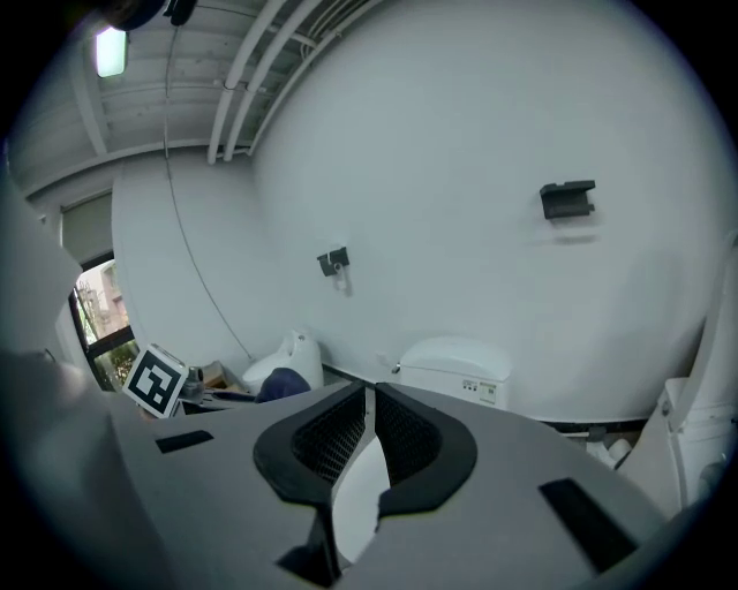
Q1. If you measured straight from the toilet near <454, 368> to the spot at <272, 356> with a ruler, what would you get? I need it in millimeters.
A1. 1375 millimeters

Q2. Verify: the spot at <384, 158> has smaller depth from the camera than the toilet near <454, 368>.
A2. No.

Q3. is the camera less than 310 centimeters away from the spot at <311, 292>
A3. Yes.

